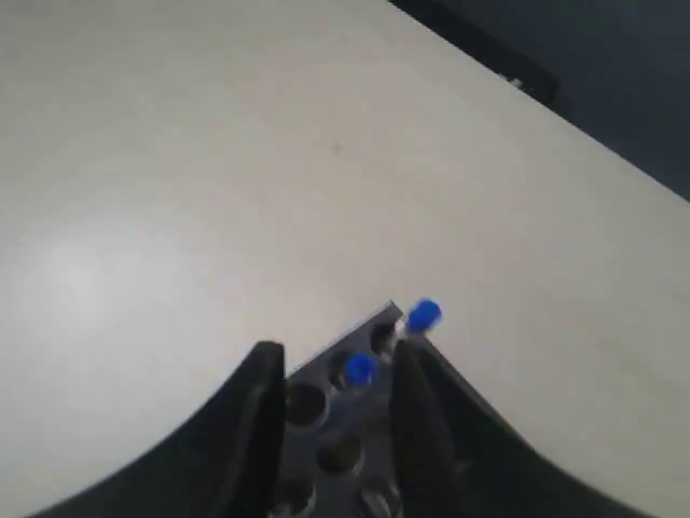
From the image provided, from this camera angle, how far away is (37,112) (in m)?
0.474

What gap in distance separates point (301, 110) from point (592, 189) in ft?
0.863

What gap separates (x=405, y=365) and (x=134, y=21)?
0.576 m

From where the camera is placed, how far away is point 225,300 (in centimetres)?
36.8

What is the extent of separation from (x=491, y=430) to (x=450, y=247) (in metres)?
0.329

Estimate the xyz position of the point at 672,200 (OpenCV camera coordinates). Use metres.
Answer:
(0.273, -0.030, 0.446)

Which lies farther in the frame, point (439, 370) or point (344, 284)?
point (344, 284)

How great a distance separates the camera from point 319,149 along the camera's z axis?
46.3 centimetres

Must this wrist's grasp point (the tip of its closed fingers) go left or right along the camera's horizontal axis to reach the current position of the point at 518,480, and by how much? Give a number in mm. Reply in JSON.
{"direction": "right", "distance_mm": 23}

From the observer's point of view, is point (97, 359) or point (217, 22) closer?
point (97, 359)

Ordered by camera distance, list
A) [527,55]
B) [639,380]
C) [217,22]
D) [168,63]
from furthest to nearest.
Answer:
1. [527,55]
2. [217,22]
3. [168,63]
4. [639,380]

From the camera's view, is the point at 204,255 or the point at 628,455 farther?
the point at 204,255

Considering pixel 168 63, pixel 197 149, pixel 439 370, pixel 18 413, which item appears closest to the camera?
pixel 439 370

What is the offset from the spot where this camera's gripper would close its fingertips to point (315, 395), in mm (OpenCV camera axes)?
(-12, 41, 125)

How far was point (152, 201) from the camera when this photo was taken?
0.419 metres

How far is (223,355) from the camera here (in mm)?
344

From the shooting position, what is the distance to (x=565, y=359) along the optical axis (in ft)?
1.163

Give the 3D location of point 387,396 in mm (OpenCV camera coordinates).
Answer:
(20, 74, 247)

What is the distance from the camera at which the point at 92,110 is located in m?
0.479

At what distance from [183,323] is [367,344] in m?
0.153

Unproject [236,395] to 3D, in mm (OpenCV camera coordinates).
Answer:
(-18, 27, 90)

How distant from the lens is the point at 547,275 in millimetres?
394

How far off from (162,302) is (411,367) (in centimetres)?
29.8

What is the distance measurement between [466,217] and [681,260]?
164mm

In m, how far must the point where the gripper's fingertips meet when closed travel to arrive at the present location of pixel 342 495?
0.125

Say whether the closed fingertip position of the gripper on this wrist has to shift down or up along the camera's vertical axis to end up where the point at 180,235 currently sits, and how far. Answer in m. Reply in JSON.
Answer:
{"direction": "up", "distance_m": 0.032}

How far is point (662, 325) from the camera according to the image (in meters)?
0.374
